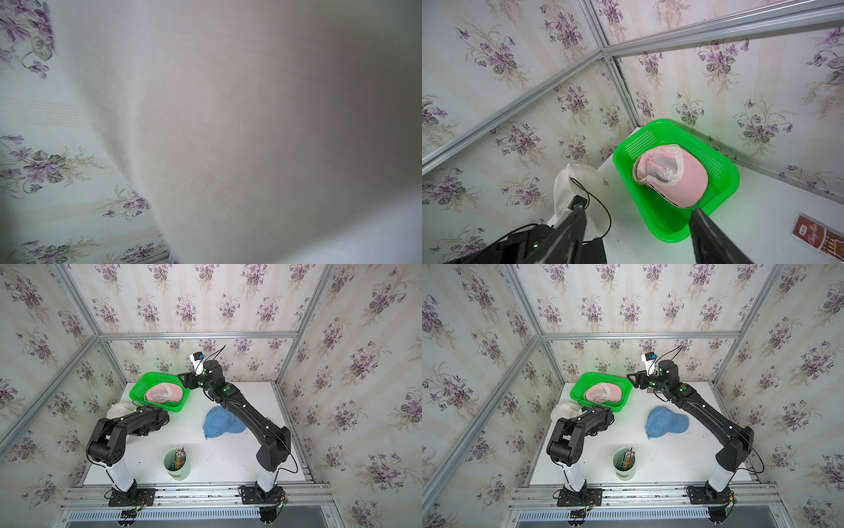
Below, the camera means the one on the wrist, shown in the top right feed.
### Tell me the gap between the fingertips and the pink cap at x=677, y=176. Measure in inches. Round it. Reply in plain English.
Straight-line range from the fingertips to the pink cap at x=677, y=176: 17 inches.

